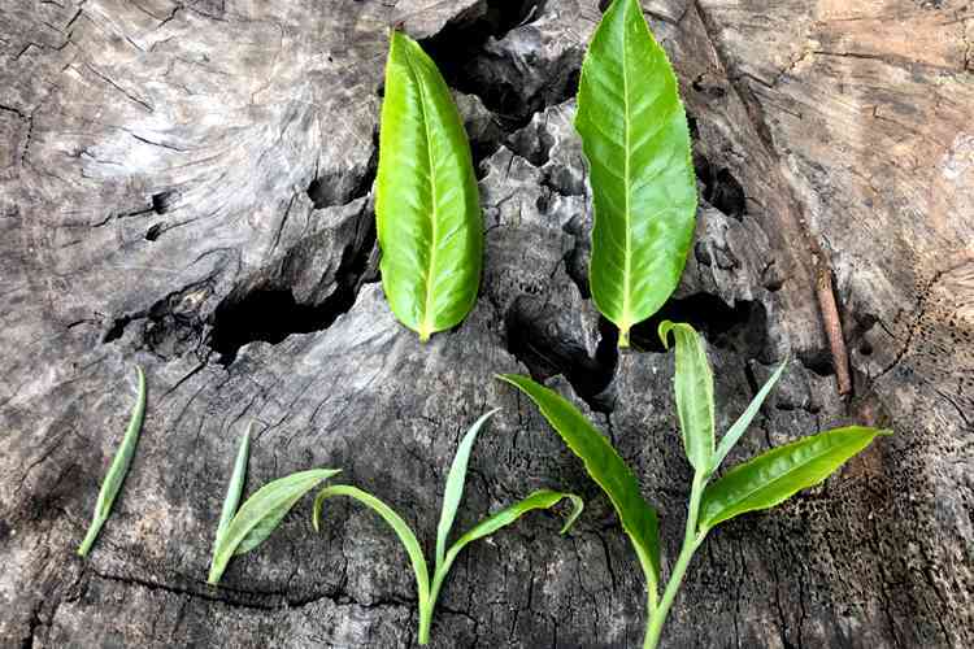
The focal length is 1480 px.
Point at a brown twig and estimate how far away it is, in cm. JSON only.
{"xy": [831, 321], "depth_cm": 32.7}
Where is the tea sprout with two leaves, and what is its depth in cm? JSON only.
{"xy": [446, 525], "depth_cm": 27.9}
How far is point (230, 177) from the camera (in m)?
0.328
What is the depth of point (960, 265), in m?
0.328
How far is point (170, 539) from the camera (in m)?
0.282
